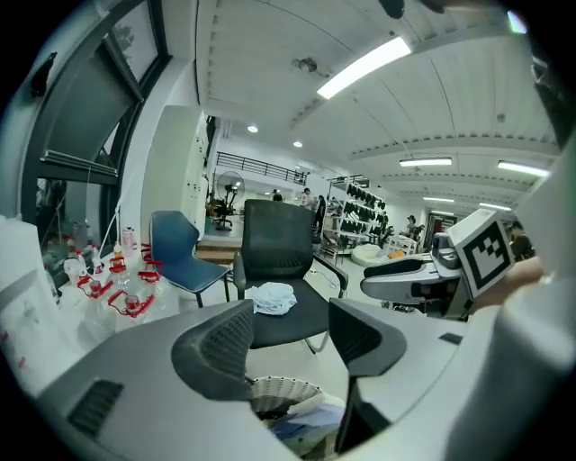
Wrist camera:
depth to the surface at (401, 286): 0.11 m.
estimated depth of the surface at (409, 251): 2.44 m.
the surface at (200, 255) → the surface at (247, 158) length: 6.13 m.
less depth (the surface at (328, 137) vs the surface at (175, 242)): The surface at (175, 242).
estimated depth of the surface at (323, 115): 1.98 m.
larger camera distance the surface at (247, 158) or the surface at (200, 255): The surface at (247, 158).
